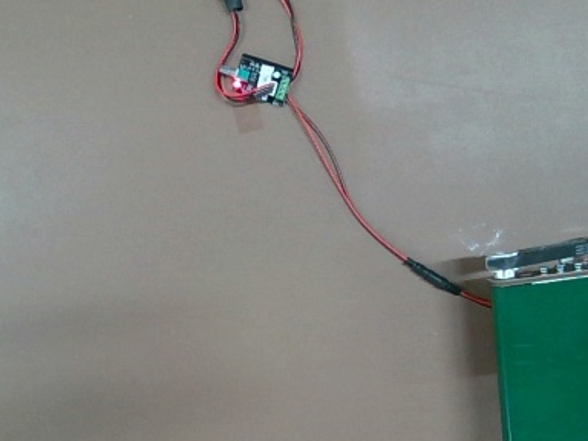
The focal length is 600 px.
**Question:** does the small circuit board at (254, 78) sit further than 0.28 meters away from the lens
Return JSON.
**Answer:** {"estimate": true}

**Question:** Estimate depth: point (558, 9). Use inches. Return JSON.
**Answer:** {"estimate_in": 22.1}

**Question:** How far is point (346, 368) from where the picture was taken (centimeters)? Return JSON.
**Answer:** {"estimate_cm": 57.6}

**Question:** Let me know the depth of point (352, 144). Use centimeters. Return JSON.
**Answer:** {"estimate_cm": 56.6}

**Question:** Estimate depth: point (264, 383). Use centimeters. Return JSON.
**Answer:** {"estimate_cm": 57.5}

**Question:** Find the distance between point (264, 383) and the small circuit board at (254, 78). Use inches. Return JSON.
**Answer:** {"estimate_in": 11.4}

